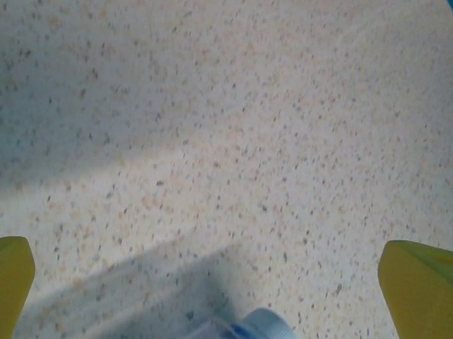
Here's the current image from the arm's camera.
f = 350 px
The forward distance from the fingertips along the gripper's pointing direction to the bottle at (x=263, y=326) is 31 mm.
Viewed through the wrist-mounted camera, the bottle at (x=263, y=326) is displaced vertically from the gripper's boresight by 77 mm down.
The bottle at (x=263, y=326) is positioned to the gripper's right.
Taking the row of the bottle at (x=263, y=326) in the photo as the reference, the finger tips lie above it.
